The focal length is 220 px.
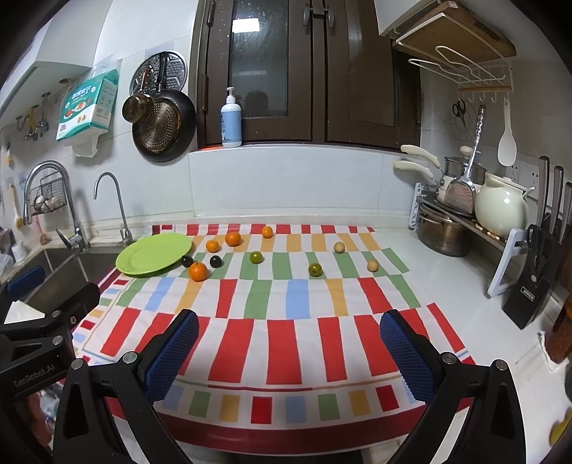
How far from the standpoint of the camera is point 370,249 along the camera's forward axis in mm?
551

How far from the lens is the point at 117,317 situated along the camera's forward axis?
0.990ft

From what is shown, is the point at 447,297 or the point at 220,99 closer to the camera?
the point at 447,297

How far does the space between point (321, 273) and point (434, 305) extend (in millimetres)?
242

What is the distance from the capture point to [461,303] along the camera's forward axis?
338 millimetres

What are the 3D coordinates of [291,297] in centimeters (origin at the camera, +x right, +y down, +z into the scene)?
(0.5, 9.2, 38.9)

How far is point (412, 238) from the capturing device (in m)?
0.622

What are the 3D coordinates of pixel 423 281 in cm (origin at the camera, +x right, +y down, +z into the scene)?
(29.7, 7.9, 41.9)

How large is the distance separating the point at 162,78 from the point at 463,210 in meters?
0.930

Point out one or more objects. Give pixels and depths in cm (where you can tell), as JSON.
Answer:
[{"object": "green plate", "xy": [154, 253], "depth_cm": 51.4}, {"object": "striped cloth", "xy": [286, 321], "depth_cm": 33.3}, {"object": "cream jug", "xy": [501, 210]}, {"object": "knife block", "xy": [536, 286]}]

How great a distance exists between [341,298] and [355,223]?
14.03 inches

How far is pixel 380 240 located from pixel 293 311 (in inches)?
14.72

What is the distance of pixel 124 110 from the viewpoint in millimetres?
394

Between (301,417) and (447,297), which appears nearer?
(301,417)

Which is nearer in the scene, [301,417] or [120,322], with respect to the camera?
[301,417]

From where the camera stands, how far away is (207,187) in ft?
2.028

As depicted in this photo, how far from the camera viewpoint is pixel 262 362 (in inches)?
10.36

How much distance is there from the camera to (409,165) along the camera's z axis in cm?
56.1
